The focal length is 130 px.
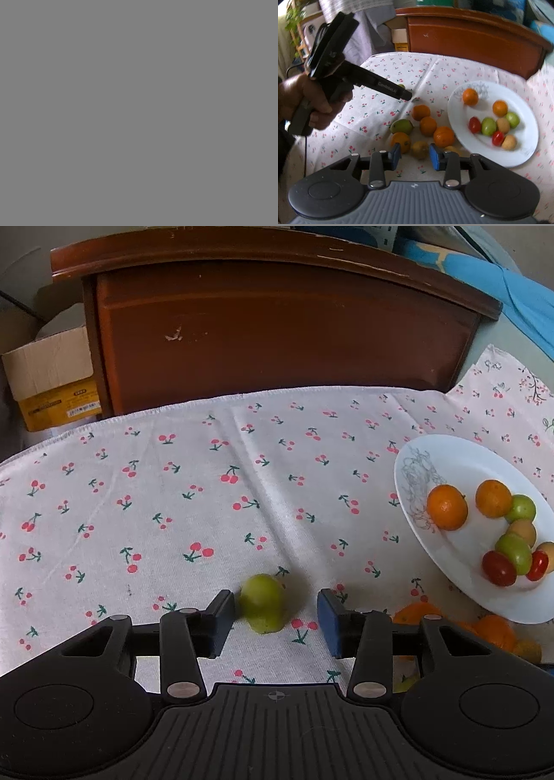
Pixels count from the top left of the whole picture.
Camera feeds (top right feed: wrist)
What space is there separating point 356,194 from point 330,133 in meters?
0.240

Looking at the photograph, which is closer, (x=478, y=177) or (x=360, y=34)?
(x=478, y=177)

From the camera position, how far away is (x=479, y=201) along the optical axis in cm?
4.0

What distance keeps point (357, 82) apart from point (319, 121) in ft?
0.267

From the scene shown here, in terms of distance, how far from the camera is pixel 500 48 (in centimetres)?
27.2

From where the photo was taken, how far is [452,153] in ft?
0.304

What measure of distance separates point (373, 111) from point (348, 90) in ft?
0.291

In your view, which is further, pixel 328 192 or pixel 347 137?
pixel 347 137

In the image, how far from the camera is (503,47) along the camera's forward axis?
26.3cm

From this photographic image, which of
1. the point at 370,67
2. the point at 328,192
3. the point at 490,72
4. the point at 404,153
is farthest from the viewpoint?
the point at 370,67

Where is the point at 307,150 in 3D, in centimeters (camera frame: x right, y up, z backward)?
(-23.6, -7.6, -20.4)

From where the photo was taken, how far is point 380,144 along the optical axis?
0.684ft

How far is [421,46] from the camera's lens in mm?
390

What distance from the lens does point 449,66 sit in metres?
0.343

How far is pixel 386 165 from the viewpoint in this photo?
3.56 inches

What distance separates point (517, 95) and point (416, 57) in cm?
32.0

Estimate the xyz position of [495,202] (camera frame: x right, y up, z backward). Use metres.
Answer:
(0.035, -0.037, -0.038)

